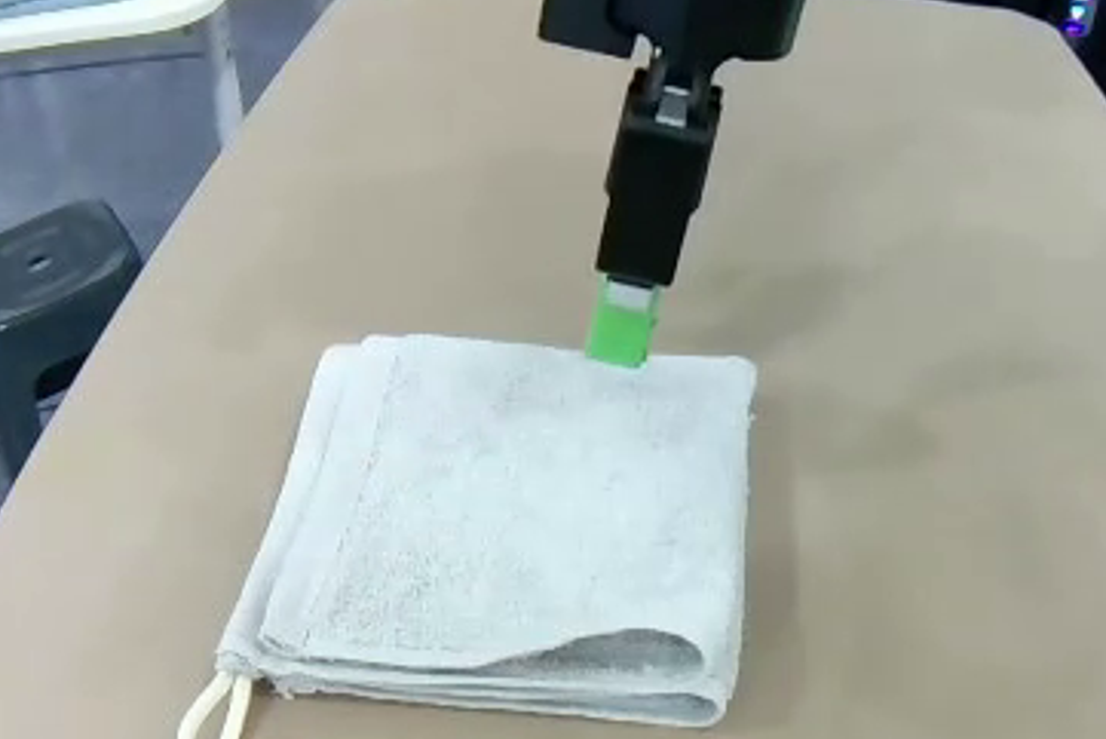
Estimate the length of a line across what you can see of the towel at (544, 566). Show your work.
Physical size ≈ 18.1 cm
Opposite edges: (262, 551), (742, 577)
Size in the image = sqrt((742 - 262)^2 + (577 - 551)^2) = 481 px
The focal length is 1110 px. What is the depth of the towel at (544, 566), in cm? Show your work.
Distance = focal length * physical size / size in the image = 1110 * 18.1 / 481 = 41.8 cm
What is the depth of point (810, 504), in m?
0.438
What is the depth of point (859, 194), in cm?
61.1
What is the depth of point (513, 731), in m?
0.362
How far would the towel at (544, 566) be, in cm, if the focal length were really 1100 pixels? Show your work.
Distance = focal length * physical size / size in the image = 1100 * 18.1 / 481 = 41.4 cm
